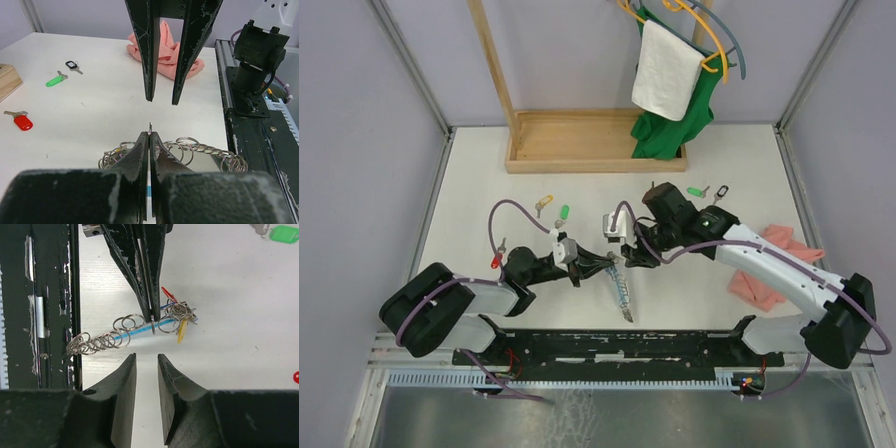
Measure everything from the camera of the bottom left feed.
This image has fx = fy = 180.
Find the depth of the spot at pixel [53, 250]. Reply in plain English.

29.8 centimeters.

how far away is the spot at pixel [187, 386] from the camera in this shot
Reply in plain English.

I'd estimate 8.2 centimeters.

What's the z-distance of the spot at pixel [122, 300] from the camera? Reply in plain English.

About 30.7 centimeters from the camera.

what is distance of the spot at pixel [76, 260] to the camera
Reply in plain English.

The depth is 30.2 centimeters.

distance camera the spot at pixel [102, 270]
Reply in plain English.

Roughly 30.3 centimeters.

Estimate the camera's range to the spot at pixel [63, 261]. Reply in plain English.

Approximately 30.0 centimeters.

